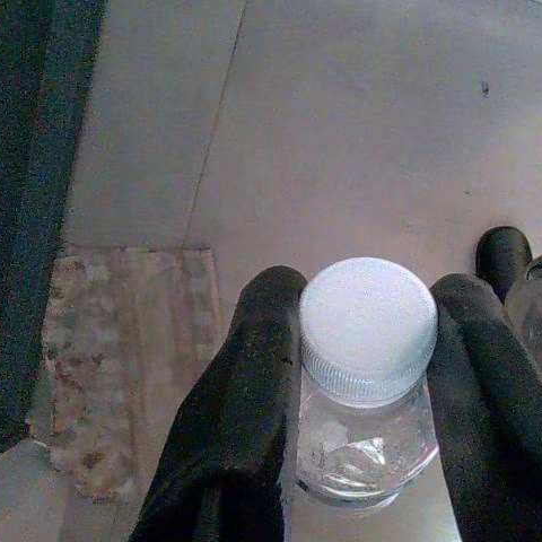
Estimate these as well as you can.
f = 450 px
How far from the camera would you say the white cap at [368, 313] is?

Close to 3.3in.

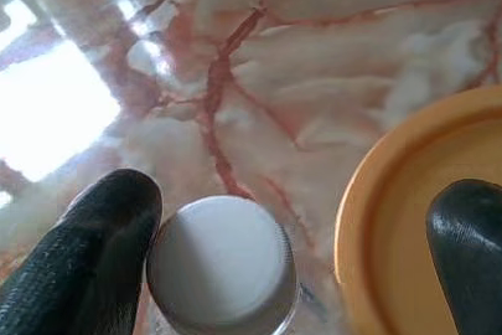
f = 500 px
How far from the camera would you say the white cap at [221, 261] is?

Close to 3.8in.

